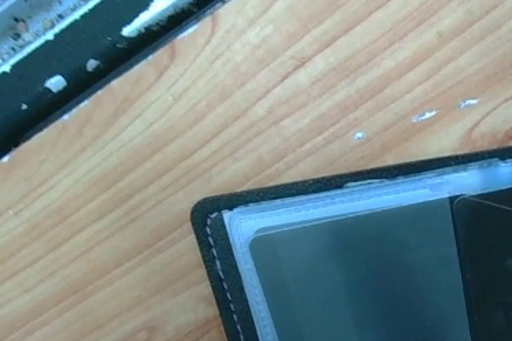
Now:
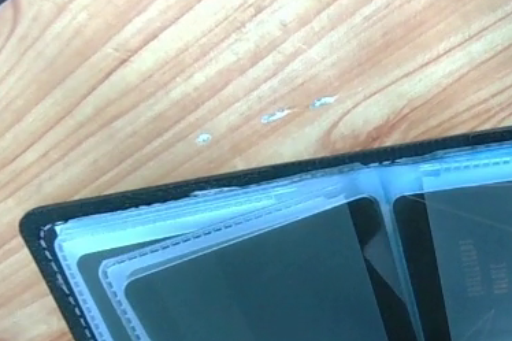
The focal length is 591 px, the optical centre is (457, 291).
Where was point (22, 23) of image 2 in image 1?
[217, 35]
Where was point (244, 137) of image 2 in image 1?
[394, 135]
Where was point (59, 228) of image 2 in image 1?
[226, 215]
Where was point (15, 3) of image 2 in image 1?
[214, 18]
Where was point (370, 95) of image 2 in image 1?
[510, 97]
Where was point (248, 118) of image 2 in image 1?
[400, 118]
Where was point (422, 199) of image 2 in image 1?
out of view
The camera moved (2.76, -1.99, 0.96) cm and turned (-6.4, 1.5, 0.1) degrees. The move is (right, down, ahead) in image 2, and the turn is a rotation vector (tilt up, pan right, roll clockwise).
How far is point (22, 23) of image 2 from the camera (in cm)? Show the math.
In image 1: (217, 35)
Lens distortion: too large to triangulate
Depth by eye ≈ 11.5 cm
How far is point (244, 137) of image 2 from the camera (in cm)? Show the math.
In image 1: (394, 135)
Lens distortion: small
Corrected for the turn = (394, 135) rotated by (6.4, -1.5, -0.1) degrees = (375, 61)
Disparity in x = 375 − 244 = 131 px
Pixels from centre = 375 − 457 = -82 px
Depth = (focal length × move right − pixels from centre × move ahead) / disparity = (591 × 2.76 − (-82) × 0.96) / 131 = (1631.16 − (-78.72)) / 131 = 1709.88 / 131 = 13.1 cm
